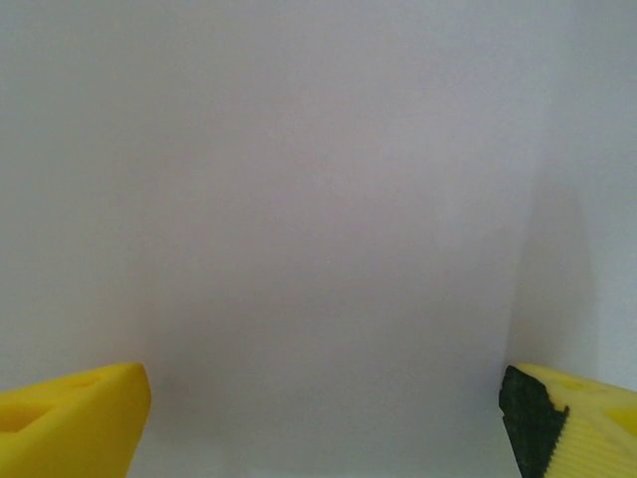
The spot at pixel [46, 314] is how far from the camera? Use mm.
100 mm.
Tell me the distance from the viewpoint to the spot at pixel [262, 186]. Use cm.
9.5 cm.
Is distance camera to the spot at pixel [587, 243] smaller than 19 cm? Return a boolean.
True
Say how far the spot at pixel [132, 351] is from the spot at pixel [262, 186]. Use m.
0.053 m.
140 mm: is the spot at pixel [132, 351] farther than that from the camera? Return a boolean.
False
